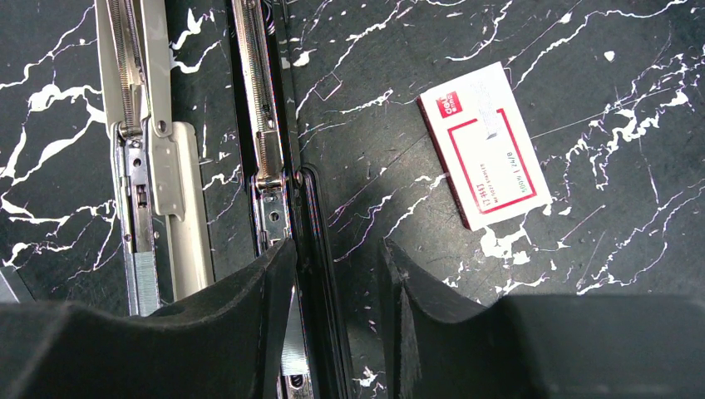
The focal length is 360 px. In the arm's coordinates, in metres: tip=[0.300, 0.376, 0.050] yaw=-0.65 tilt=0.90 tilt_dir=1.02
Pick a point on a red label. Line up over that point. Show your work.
Red label: pixel (449, 103)
Where the gripper would land: (345, 239)
Offset right in the picture ≈ 0.051 m
Offset up in the picture ≈ 0.063 m
Picture right, in the arm's axes = (cos(yaw), sin(yaw)) = (cos(-0.65), sin(-0.65)) = (0.796, -0.605)
Picture up, in the arm's axes = (-sin(yaw), cos(yaw)) = (0.605, 0.796)
Move = offset right × picture right + offset up × picture up = 0.051 × (0.796, -0.605) + 0.063 × (0.605, 0.796) = (0.079, 0.019) m
Target = tip + move = (0.300, 0.376) + (0.079, 0.019) = (0.379, 0.395) m
Distance to move = √(0.079² + 0.019²) = 0.081 m
Already lined up (within 0.02 m)? 0.081 ≥ 0.02, so no
